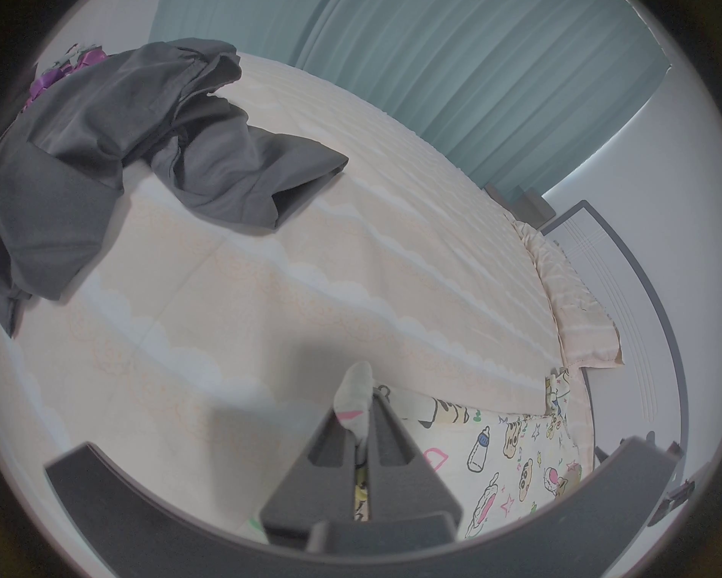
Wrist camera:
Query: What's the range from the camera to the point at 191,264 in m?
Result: About 0.089 m.
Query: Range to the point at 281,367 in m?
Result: Estimated at 0.090 m.
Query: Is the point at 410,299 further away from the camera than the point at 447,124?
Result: Nope.
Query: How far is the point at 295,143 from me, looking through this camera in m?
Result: Its depth is about 0.141 m.
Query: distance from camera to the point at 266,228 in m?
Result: About 0.123 m from the camera.
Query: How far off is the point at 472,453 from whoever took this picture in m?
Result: Approximately 0.115 m.
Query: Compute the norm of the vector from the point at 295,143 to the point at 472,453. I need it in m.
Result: They're about 0.296 m apart.
